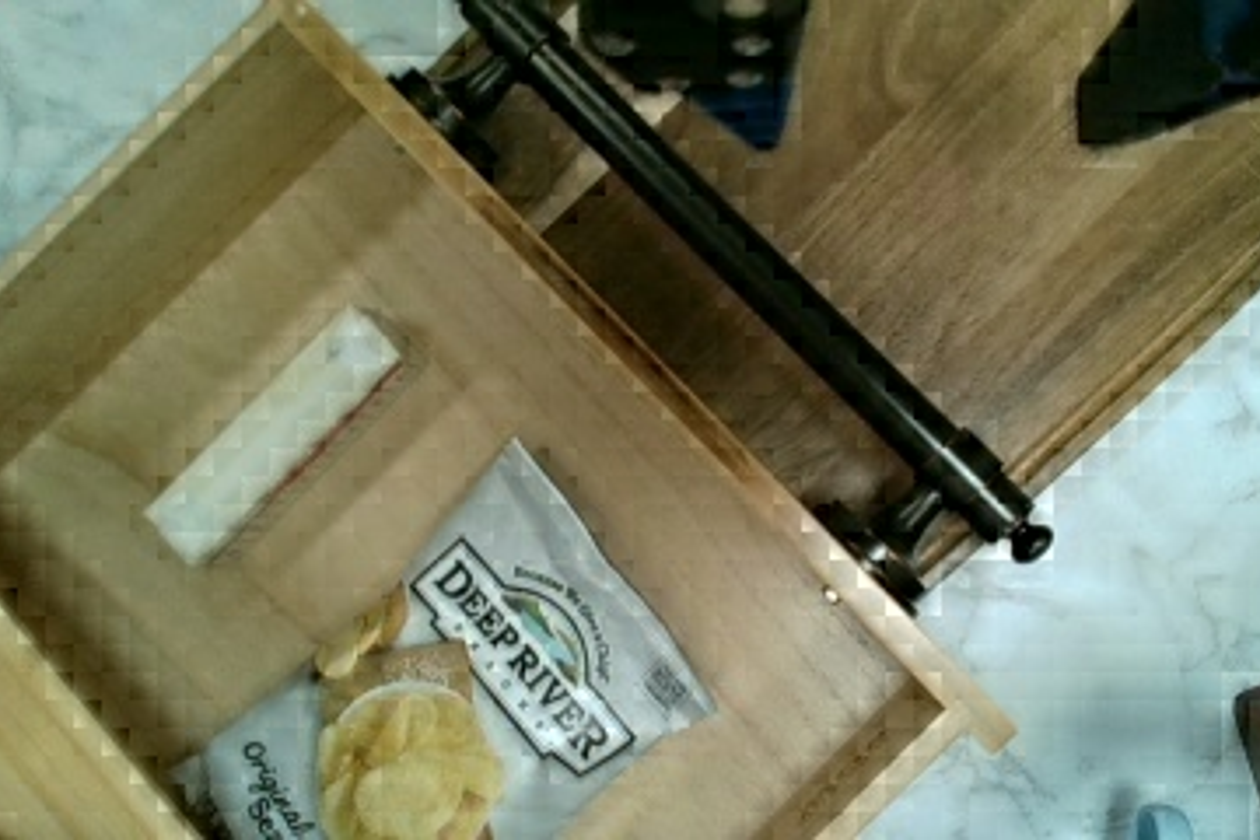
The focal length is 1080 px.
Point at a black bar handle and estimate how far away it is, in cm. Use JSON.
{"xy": [953, 463], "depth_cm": 37.0}
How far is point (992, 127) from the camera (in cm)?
44.9
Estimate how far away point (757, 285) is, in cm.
38.5
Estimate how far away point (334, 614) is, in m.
0.44
